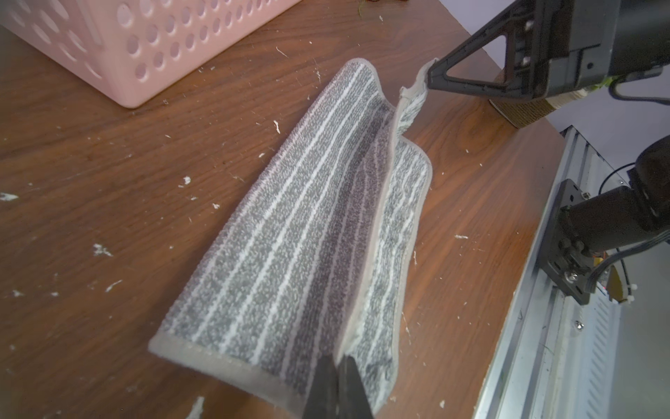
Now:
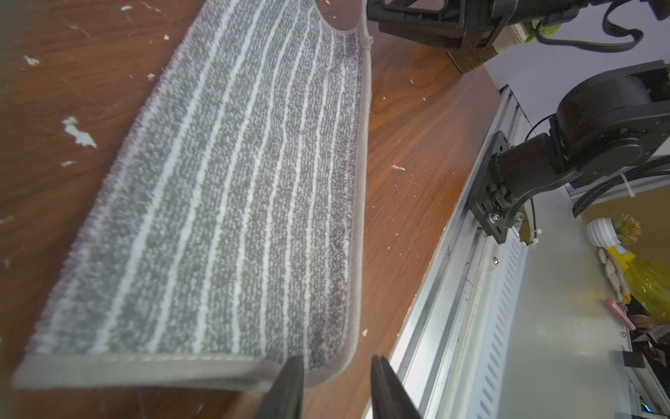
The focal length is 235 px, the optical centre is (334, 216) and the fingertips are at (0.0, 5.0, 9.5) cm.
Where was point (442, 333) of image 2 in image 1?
[522, 408]
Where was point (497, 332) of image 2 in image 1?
[590, 410]
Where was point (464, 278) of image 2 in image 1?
[543, 345]
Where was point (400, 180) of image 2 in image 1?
[464, 249]
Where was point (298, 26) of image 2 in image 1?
[363, 118]
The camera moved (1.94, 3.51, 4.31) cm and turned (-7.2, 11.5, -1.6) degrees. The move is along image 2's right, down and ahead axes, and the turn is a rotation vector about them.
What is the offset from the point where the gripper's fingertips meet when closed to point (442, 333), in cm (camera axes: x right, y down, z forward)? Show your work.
Same point in image 1: (522, 408)
Lens distortion: small, but non-square pixels can throw off triangulation
Estimated depth ≈ 20.9 cm
Right of the camera ≈ 9.7 cm
Down from the camera ≈ 9.8 cm
From the fingertips = (right, down, depth) - fingertips = (9.7, 9.8, 20.9) - (0.0, 5.0, 9.5) = (9.7, 4.8, 11.4) cm
Is that point where the fingertips would close? no
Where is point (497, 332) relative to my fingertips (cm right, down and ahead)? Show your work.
Same point in image 1: (590, 410)
Lens distortion: small, but non-square pixels can throw off triangulation
Estimated depth ≈ 25.3 cm
Right of the camera ≈ 17.6 cm
Down from the camera ≈ 11.8 cm
From the fingertips = (right, down, depth) - fingertips = (17.6, 11.8, 25.3) - (0.0, 5.0, 9.5) = (17.6, 6.8, 15.8) cm
Is that point where the fingertips would close? no
